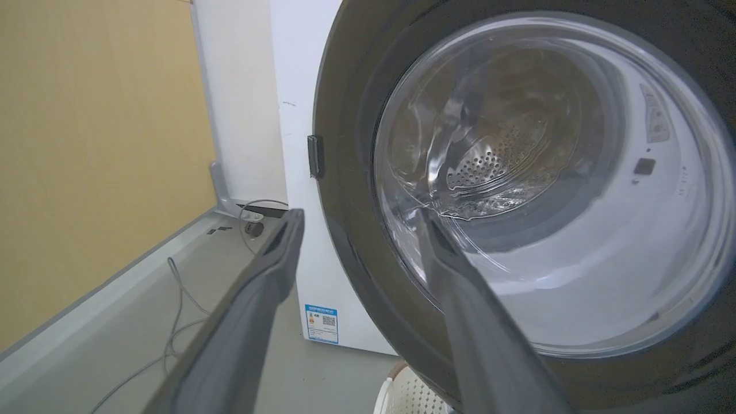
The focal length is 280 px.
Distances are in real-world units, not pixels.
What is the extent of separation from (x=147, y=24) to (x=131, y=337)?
807 mm

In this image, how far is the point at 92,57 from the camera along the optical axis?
60.6 centimetres

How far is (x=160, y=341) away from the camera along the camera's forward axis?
654 millimetres

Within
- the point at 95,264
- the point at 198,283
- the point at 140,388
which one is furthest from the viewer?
the point at 198,283

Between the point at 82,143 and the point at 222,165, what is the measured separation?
1.565 ft

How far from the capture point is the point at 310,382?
0.575m

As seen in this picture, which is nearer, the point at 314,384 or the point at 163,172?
the point at 314,384

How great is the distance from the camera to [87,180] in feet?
2.116

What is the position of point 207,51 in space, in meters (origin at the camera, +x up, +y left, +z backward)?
(0.487, 0.513, -0.897)

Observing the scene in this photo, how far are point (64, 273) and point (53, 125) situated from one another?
1.109 ft

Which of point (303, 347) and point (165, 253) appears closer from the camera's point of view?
point (303, 347)

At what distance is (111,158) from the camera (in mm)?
692

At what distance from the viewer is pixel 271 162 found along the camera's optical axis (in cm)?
104.7

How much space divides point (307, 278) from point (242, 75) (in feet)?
2.420

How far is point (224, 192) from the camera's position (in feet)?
3.604

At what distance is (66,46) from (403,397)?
965 mm

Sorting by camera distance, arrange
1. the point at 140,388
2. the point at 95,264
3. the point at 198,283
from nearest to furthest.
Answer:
the point at 140,388
the point at 95,264
the point at 198,283

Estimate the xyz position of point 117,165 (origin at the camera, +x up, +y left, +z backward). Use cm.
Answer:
(9.0, 64.3, -70.8)

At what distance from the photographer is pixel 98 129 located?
651 millimetres

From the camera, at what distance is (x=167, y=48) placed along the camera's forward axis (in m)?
0.786

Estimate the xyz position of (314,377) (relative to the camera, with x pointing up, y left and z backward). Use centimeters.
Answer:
(-37.2, 10.5, -58.3)

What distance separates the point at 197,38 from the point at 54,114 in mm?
475

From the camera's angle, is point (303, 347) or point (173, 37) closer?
point (303, 347)
